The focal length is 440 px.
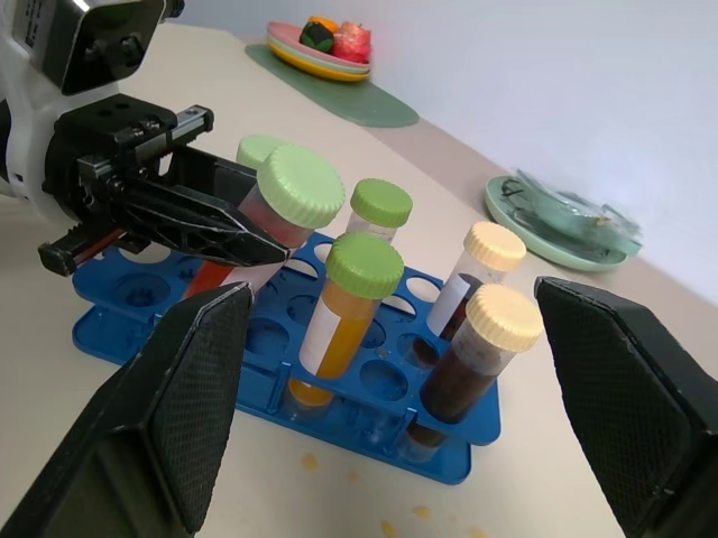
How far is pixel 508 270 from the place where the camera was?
25.6 centimetres

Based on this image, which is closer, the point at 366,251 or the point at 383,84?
the point at 366,251

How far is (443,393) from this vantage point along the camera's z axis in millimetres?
228

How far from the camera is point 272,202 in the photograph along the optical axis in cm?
17.0

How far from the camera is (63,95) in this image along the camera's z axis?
0.556 feet

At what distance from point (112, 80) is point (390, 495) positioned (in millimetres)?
239

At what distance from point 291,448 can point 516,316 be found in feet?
0.455

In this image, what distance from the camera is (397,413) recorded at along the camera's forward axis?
0.229 m

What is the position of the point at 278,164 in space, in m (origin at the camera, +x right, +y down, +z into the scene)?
(-0.029, -0.039, 0.170)

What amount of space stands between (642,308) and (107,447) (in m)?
0.085

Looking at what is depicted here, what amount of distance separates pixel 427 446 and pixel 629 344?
7.77 inches

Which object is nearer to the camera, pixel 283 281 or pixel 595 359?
pixel 595 359

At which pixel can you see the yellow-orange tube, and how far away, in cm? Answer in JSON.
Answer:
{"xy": [342, 303], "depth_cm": 20.2}

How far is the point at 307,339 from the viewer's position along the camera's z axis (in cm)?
22.6

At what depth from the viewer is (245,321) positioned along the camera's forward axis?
9.6cm

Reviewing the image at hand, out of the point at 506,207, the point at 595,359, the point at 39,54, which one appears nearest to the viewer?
the point at 595,359

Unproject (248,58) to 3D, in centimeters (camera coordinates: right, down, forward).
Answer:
(-18.6, -36.5, 77.2)

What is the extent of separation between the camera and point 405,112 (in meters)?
0.770
